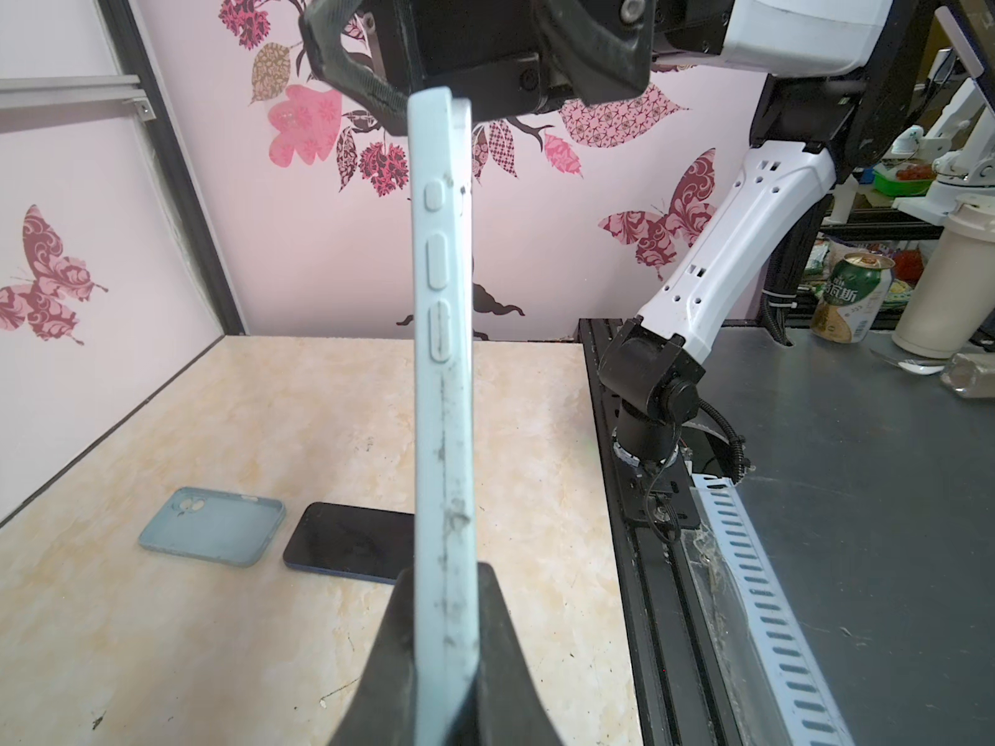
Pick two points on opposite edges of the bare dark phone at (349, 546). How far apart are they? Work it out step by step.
True span ≈ 6.9 cm
Edges: (345, 576), (355, 507)
Span in pixels = √((355 - 345)² + (576 - 507)²) = 70 px
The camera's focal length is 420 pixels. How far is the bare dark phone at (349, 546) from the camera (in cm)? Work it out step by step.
Depth = focal length · true span / span in pixels = 420 · 6.9 / 70 = 41.4 cm
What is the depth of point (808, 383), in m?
0.562
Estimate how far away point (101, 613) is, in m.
0.401
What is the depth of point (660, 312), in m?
0.407
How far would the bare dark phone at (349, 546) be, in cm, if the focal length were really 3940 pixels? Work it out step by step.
Depth = focal length · true span / span in pixels = 3940 · 6.9 / 70 = 388.4 cm
